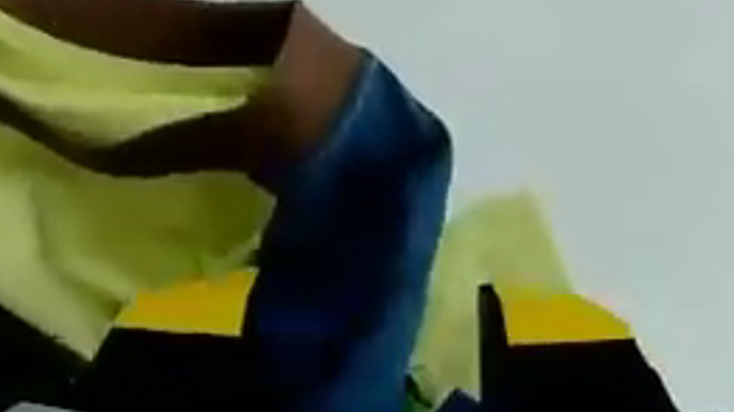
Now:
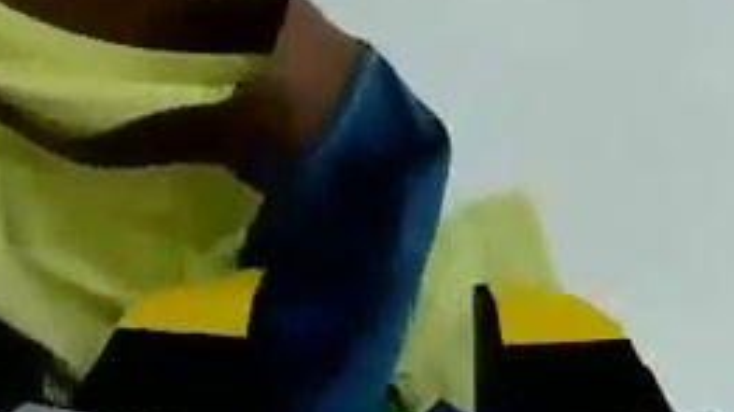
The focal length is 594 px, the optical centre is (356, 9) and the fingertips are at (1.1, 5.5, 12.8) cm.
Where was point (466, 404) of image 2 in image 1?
[476, 400]
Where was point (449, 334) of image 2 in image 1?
[460, 331]
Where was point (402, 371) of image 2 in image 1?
[416, 363]
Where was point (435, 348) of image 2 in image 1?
[447, 344]
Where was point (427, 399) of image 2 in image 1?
[443, 389]
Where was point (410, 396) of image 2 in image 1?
[427, 387]
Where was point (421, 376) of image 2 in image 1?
[436, 369]
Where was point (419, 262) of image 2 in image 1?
[426, 261]
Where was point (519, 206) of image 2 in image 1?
[525, 207]
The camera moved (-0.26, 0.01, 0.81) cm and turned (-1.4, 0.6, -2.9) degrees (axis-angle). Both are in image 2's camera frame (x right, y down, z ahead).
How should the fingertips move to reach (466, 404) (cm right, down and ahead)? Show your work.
Match in image 1: (476, 400)
Lens distortion: significant, but it mostly cancels in the depth
Corrected for the turn = (476, 400) rotated by (1.4, -0.6, 2.9) degrees = (449, 384)
Parallax in y = 384 - 404 = -20 px
Pixels from centre = 384 - 9 = 375 px
Depth = (focal length * move down - pixels from centre * move ahead) / parallax = (594 * 0.01 - 375 * 0.81) / (-20) = (5.94 - 303.75) / (-20) = -297.81 / (-20) = 14.9 cm
Right of the camera: about 3.3 cm
Down from the camera: about 12.0 cm
From the fingertips = (right, down, depth) - fingertips = (3.3, 12.0, 14.9) - (1.1, 5.5, 12.8) = (2.2, 6.5, 2.1) cm
Is that point where the fingertips would close? no
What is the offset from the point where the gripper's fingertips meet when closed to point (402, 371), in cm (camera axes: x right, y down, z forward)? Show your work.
Match in image 1: (416, 363)
Lens distortion: too large to triangulate
Depth: about 15.5 cm
Right of the camera: about 1.4 cm
Down from the camera: about 11.0 cm
From the fingertips = (right, down, depth) - fingertips = (1.4, 11.0, 15.5) - (1.1, 5.5, 12.8) = (0.3, 5.5, 2.7) cm
Is that point where the fingertips would close? no
